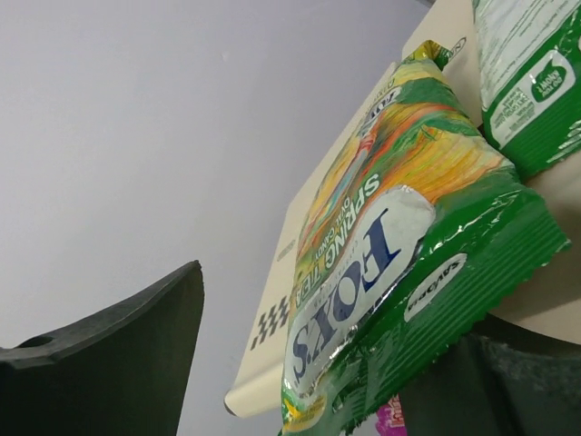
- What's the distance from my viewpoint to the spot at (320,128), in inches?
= 20.3
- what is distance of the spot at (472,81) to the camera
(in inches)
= 7.0
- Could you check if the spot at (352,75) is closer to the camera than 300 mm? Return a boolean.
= false
